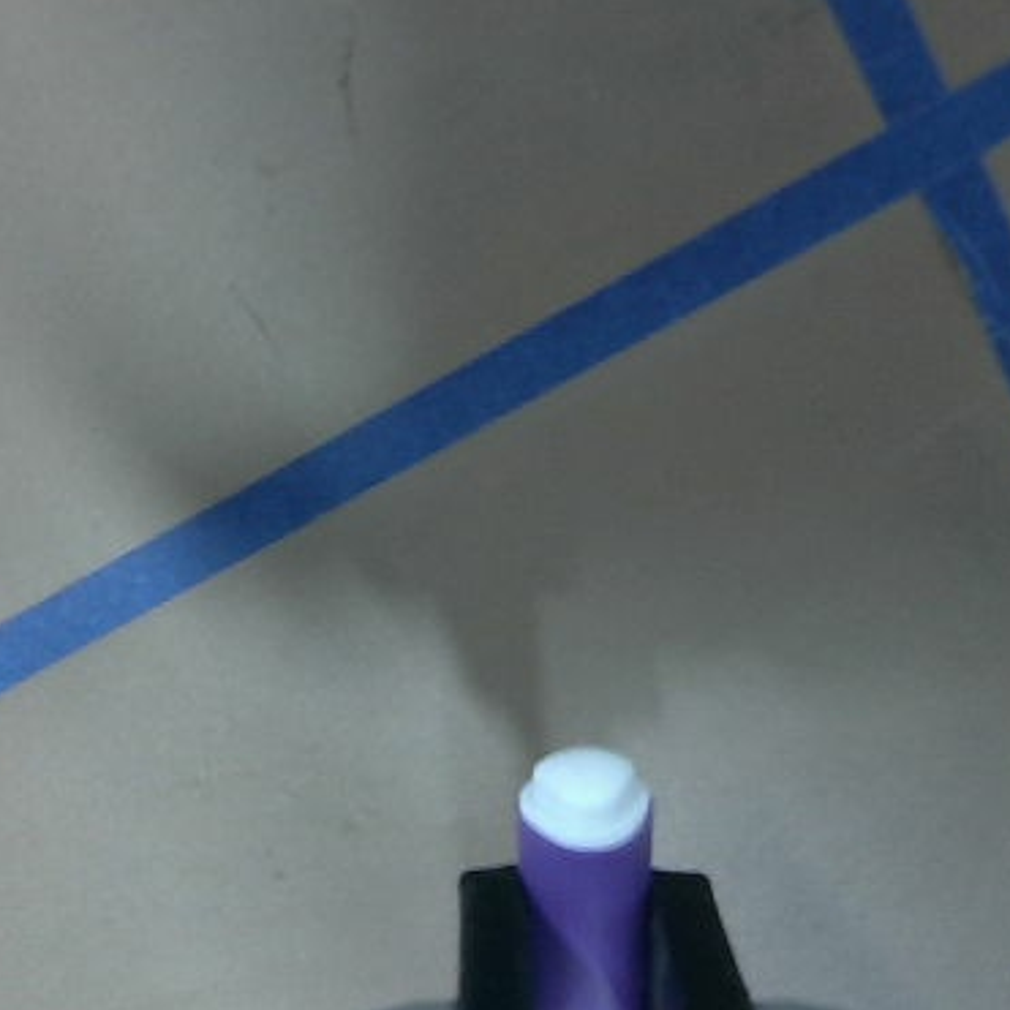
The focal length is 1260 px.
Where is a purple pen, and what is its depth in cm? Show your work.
Pixel: (583, 799)
Opposite edges: (534, 946), (646, 946)
Span in the image = 646 - 534 = 112 px
Actual span ≈ 1.2 cm
Depth = focal length · actual span / span in the image = 1260 · 1.2 / 112 = 13.5 cm
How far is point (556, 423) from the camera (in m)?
0.196
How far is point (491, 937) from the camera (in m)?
0.139
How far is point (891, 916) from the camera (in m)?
0.218
